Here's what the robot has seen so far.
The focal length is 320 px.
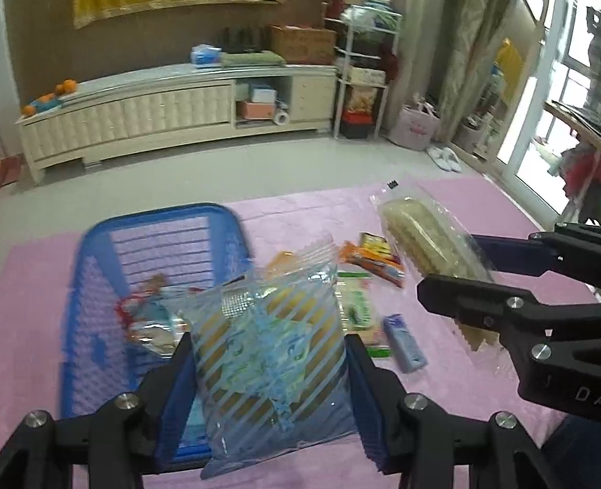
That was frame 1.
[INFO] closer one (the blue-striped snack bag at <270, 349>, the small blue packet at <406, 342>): The blue-striped snack bag
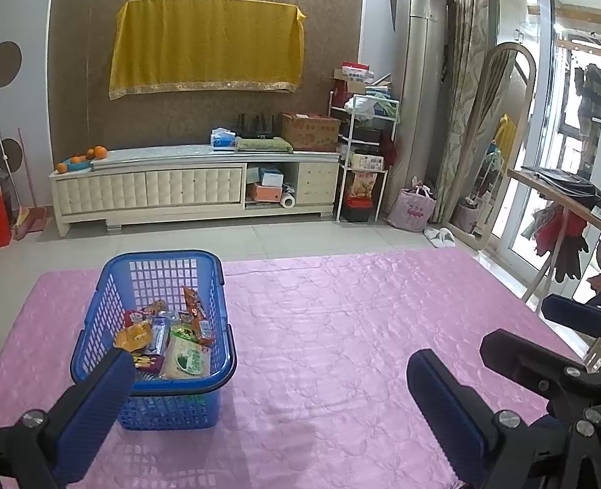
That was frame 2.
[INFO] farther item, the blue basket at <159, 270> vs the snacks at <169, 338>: The blue basket
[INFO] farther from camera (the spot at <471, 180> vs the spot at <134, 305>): The spot at <471, 180>
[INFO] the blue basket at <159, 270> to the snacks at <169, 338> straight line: 4.5 inches
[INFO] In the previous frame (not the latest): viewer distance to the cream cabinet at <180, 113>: 53.7 inches
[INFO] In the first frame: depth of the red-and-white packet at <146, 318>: 12.3 inches
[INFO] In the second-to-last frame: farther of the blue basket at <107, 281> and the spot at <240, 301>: The blue basket at <107, 281>
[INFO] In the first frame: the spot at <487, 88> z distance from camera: 79.5 inches
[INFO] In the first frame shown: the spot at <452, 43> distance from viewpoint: 60.8 inches
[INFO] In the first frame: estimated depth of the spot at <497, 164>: 67.9 inches
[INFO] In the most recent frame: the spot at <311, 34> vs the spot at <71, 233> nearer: The spot at <71, 233>
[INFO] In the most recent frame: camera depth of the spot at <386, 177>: 76.7 inches
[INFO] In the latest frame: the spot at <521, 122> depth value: 60.5 inches
